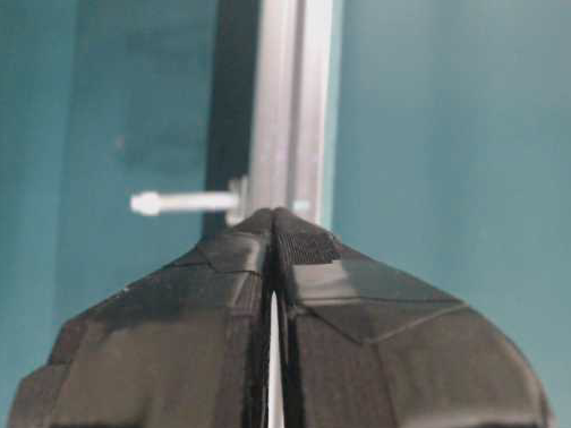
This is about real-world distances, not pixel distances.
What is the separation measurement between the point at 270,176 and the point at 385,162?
65 mm

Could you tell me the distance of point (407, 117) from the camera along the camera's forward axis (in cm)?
34.8

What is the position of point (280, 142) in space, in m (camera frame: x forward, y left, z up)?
(0.320, 0.002, 0.032)

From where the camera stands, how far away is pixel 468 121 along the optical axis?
344mm

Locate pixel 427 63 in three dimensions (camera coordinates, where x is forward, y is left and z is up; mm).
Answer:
(343, -68, 72)

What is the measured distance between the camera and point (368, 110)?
0.349m

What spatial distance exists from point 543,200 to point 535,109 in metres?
0.043

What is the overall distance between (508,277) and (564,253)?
0.028 m

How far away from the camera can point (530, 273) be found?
0.343m

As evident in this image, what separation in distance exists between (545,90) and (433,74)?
5.2cm

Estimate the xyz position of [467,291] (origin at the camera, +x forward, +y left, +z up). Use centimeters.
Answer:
(34.9, -8.7, -3.7)

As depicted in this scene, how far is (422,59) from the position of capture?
34.3 cm

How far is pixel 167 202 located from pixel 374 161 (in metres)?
0.102

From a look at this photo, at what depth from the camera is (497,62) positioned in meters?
0.339

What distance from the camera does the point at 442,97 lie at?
1.131 ft

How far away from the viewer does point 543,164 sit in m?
0.341

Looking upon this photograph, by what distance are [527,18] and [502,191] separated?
0.082m

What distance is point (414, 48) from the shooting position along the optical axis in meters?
0.342
